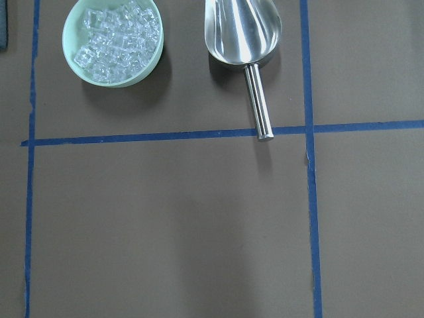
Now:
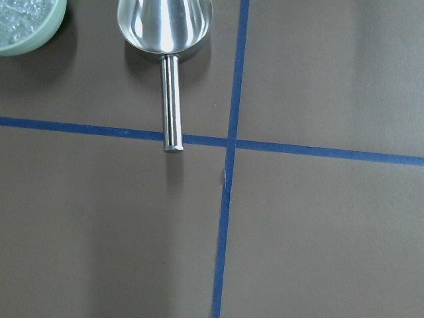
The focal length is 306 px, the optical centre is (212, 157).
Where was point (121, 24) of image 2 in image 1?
[209, 47]
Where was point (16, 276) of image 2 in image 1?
[149, 258]
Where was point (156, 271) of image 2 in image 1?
[259, 245]
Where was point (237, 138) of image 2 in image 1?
[314, 124]
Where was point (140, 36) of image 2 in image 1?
[222, 53]
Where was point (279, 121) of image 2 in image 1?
[349, 104]
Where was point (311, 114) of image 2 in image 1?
[378, 94]
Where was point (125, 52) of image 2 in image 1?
[210, 69]
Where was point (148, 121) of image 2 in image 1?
[235, 121]
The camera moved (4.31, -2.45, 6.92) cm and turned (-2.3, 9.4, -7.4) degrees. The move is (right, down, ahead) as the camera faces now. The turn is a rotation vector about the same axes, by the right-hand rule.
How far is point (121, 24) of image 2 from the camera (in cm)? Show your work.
Same point in image 1: (209, 47)
Lens distortion: small
Corrected for the turn = (209, 47) rotated by (2.3, -9.4, 7.4) degrees = (173, 29)
Shift in x = 173 - 121 = 52 px
Pixels from centre = 173 - 212 = -39 px
Depth = (focal length * move right - pixels from centre * move ahead) / shift = (306 * 4.31 - (-39) * 6.92) / 52 = (1318.86 - (-269.88)) / 52 = 1588.74 / 52 = 30.6 cm
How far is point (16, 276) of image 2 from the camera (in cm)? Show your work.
Same point in image 1: (149, 258)
Lens distortion: small
Corrected for the turn = (149, 258) rotated by (2.3, -9.4, 7.4) degrees = (83, 237)
Shift in x = 83 - 16 = 67 px
Pixels from centre = 83 - 212 = -129 px
Depth = (focal length * move right - pixels from centre * move ahead) / shift = (306 * 4.31 - (-129) * 6.92) / 67 = (1318.86 - (-892.68)) / 67 = 2211.54 / 67 = 33.0 cm
